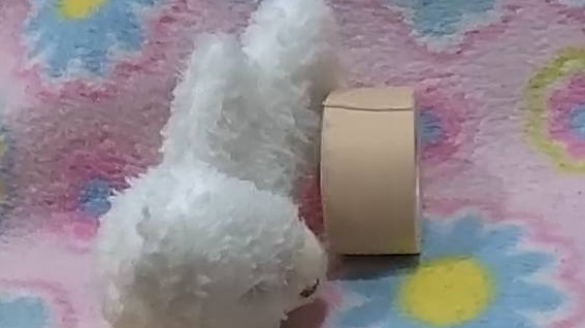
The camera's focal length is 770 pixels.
> Which direction should the white plush bunny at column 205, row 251 be nudged, left or right, to bring it sideways toward the beige tape roll in the picture?
right
> Which way, right or left in the image, would the beige tape roll be shoved if the white plush bunny were pushed straight into it?
right
